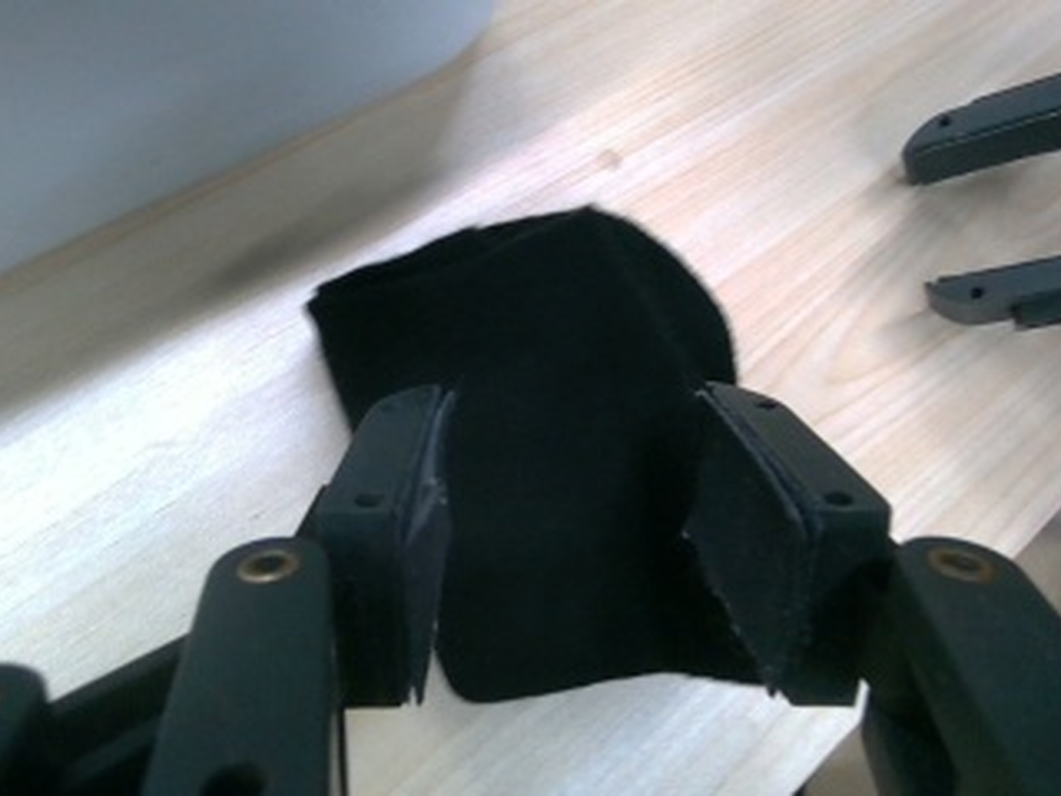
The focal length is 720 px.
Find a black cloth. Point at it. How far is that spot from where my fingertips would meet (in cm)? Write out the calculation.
Where the fingertips would meet: pixel (565, 446), depth ≈ 11.4 cm
Black cloth: pixel (545, 313), depth ≈ 16.7 cm
Ahead = object depth − fingertip depth = 16.7 − 11.4 = 5.3 cm
Right of the fingertips ≈ 0.0 cm
Down from the fingertips ≈ -2.7 cm
Total distance = √(ahead² + right² + down²) = √(5.3² + 0.0² + (-2.7)²) = 5.9 cm
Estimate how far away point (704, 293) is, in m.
0.18
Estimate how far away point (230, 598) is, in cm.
6.2
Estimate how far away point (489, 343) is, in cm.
16.4
